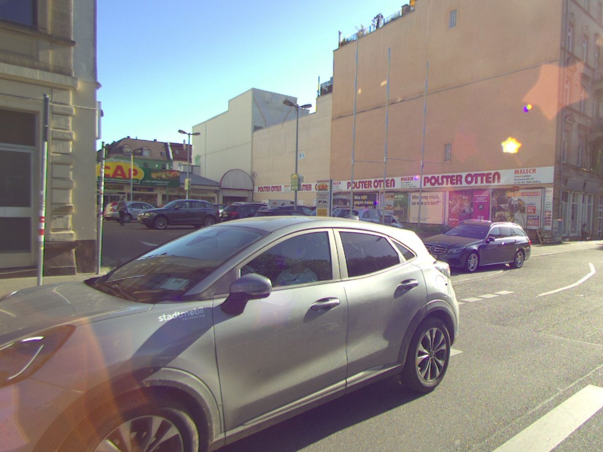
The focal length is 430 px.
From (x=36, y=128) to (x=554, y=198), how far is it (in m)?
26.9

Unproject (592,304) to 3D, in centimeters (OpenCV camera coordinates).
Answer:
(525, 137, 738)

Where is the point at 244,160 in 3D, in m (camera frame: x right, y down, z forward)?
(-8.67, -9.68, 66.09)

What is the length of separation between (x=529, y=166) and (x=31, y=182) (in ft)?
89.6

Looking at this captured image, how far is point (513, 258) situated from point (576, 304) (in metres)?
6.74

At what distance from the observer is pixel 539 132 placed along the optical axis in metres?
26.5

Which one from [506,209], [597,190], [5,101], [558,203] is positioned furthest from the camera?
[597,190]

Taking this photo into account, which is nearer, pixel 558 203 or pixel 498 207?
pixel 558 203

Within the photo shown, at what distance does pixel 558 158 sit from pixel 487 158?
527 centimetres

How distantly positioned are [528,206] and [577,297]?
69.7 ft

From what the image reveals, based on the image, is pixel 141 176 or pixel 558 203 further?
pixel 141 176

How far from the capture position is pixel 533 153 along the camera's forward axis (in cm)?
2685

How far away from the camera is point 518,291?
29.0 ft

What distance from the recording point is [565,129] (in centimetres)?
2577

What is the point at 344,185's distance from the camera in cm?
4435

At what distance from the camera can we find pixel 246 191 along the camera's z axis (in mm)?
63910

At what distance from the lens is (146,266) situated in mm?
3555

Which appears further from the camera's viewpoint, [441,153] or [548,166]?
[441,153]

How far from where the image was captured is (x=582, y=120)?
89.9 feet

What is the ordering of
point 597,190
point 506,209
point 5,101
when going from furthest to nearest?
1. point 597,190
2. point 506,209
3. point 5,101

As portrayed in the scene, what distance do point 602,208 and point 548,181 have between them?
8.62 meters

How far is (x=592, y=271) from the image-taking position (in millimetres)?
12298

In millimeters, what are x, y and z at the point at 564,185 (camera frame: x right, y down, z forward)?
(16525, -2441, 25795)
